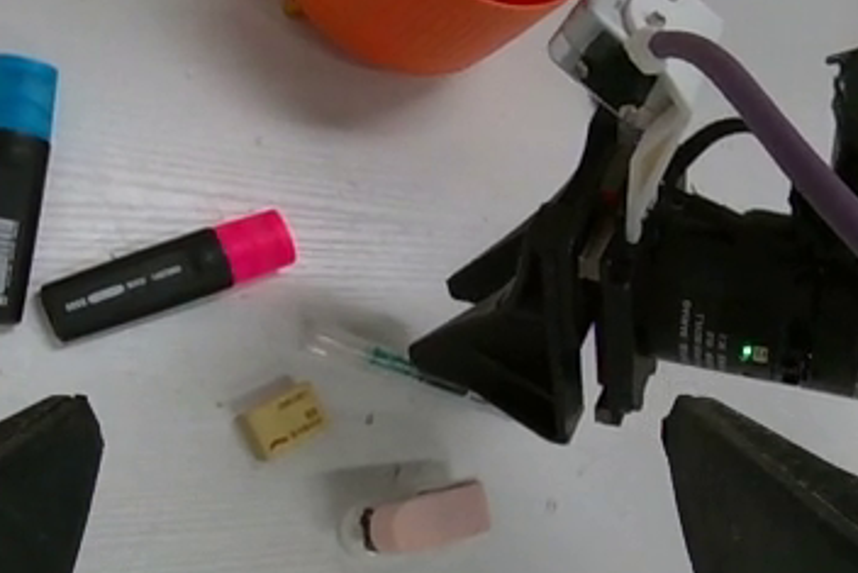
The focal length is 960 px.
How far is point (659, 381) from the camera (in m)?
0.530
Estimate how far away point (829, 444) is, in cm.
59.8
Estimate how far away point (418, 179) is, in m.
0.473
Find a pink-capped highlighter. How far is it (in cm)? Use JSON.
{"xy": [169, 276], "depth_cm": 38.0}
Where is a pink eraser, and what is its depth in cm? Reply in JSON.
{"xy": [427, 518], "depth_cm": 39.3}
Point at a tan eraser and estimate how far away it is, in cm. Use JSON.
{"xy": [281, 418], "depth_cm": 39.5}
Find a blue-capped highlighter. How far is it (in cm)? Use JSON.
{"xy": [6, 186], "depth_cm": 35.4}
